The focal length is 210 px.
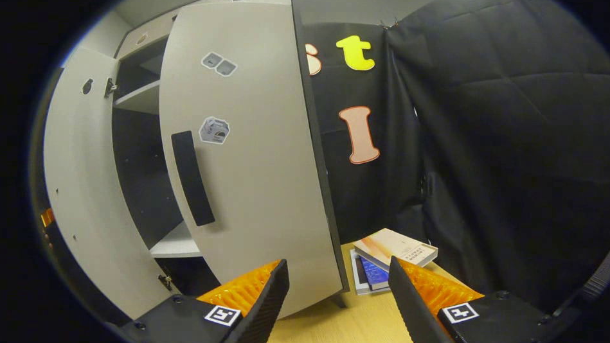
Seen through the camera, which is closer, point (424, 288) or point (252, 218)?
point (424, 288)

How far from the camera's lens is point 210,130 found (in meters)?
0.28

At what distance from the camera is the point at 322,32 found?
35.47 inches

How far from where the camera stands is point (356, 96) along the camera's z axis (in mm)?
923

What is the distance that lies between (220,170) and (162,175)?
0.46 metres

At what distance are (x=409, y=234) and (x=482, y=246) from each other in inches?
16.50

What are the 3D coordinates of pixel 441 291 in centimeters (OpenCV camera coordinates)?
(7.1, 7.4, 7.3)

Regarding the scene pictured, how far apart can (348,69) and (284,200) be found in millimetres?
905

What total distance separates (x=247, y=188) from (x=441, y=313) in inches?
12.02

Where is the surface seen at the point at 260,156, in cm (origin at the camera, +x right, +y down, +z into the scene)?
(-7.3, -2.7, 32.3)

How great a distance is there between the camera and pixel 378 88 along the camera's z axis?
960 mm

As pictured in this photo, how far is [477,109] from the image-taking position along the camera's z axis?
526mm

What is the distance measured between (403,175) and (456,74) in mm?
635

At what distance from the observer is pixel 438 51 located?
612 mm

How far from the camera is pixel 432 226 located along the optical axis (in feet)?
2.86

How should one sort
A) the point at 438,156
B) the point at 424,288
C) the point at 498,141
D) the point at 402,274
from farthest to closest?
1. the point at 438,156
2. the point at 498,141
3. the point at 402,274
4. the point at 424,288

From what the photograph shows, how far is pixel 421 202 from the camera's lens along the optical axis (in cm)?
93.7

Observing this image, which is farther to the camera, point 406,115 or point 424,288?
point 406,115

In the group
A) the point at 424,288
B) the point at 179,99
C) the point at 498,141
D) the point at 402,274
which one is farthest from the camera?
the point at 498,141

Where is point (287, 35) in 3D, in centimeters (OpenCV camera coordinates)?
(-4.7, -29.9, 31.3)

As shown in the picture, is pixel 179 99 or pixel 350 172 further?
pixel 350 172

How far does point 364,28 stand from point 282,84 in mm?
1098

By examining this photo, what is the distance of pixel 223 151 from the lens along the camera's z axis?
0.967ft
